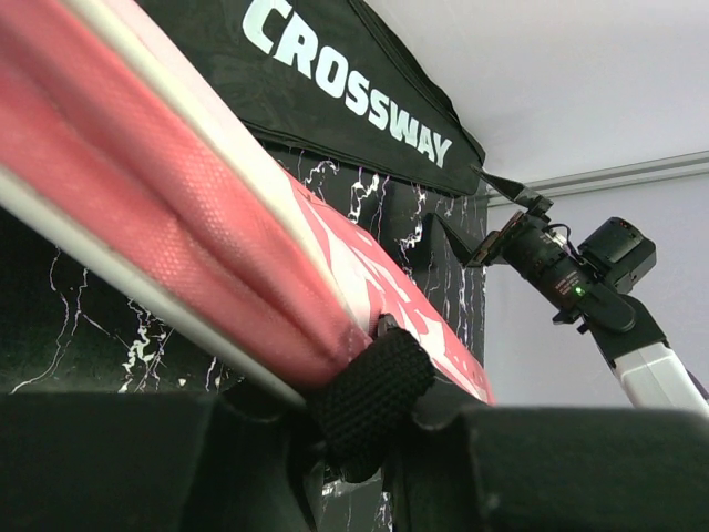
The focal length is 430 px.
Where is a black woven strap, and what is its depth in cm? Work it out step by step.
Pixel: (360, 409)
Opposite edges: (328, 448), (428, 359)
Apparent span = sqrt((428 - 328)**2 + (448 - 359)**2) = 134 px
True span ~ 2.8 cm
Distance = focal length * true span / apparent span = 430 * 2.8 / 134 = 9.0 cm
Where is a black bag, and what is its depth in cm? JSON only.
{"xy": [316, 74], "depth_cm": 39.5}
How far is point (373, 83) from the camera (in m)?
0.482
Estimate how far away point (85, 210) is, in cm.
6.5
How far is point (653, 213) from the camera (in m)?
0.692
